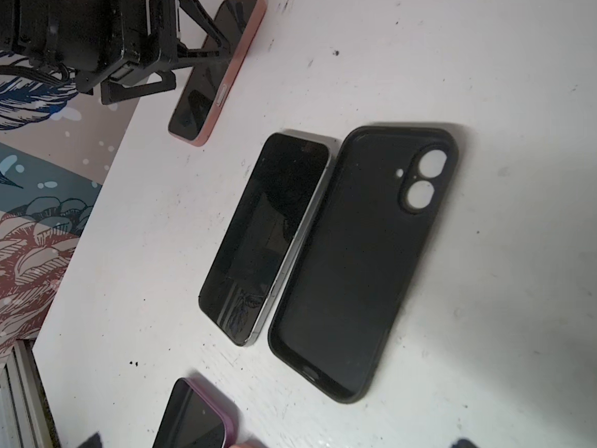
Q1. Want the pink phone case seen at (201, 139) closer to the image centre? Push it from which side, left or right?
A1. Left

Q2. Would cropping away the left half of this picture keep the part of the pink phone case seen at (201, 139) in view?
A2. No

